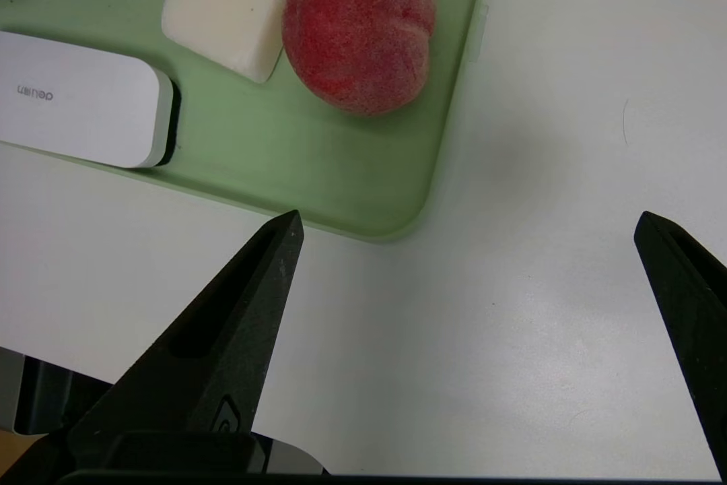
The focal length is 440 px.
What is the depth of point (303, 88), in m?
0.250
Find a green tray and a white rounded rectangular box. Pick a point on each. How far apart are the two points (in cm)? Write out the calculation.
Green tray: pixel (274, 155), depth ≈ 25.6 cm
White rounded rectangular box: pixel (86, 100), depth ≈ 23.7 cm
Difference across the image ≈ 10.1 cm
Depth difference = 25.6 - 23.7 = 1.9 cm
Total distance = sqrt(difference across the image^2 + depth difference^2) = sqrt(10.1^2 + 1.9^2) = 10.3 cm
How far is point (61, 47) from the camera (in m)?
0.236
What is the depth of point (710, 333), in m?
0.084
